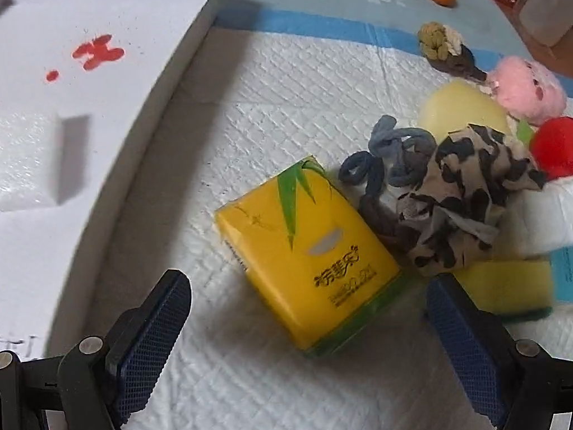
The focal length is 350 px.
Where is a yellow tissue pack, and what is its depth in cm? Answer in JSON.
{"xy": [308, 252], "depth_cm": 13.5}
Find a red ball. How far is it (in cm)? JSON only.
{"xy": [563, 146], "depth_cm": 19.2}
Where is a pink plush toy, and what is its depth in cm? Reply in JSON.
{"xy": [526, 90], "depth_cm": 22.8}
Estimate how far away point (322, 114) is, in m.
0.207
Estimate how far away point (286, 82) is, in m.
0.214
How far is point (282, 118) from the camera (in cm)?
19.9
